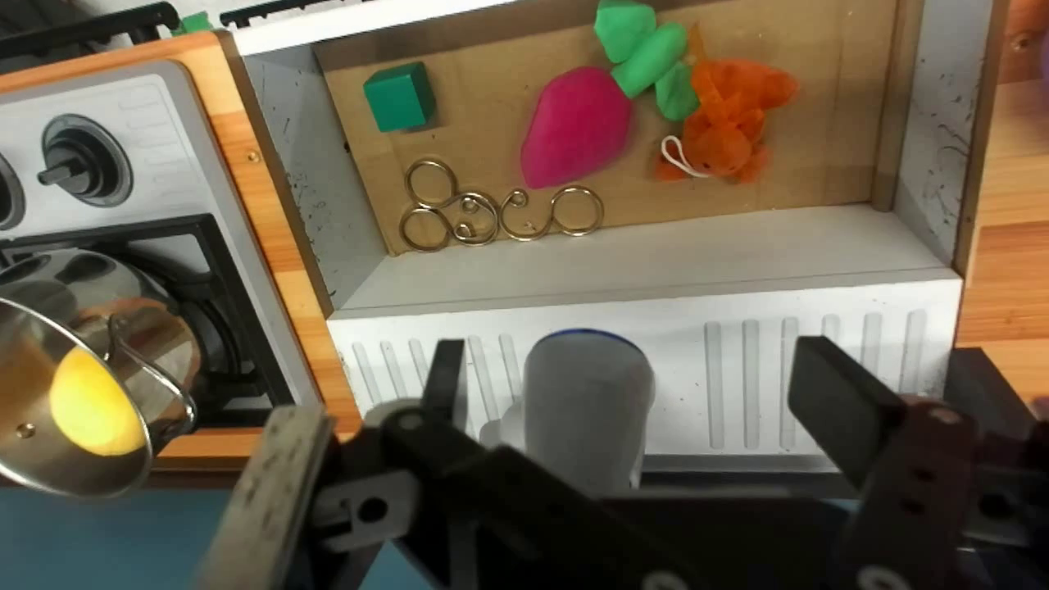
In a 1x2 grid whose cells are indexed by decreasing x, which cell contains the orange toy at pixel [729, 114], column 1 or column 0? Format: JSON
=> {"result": "column 0"}
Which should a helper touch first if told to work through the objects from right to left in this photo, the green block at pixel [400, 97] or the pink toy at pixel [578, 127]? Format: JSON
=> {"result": "the pink toy"}
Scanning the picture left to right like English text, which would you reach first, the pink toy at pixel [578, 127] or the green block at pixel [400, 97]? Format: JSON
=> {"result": "the green block"}
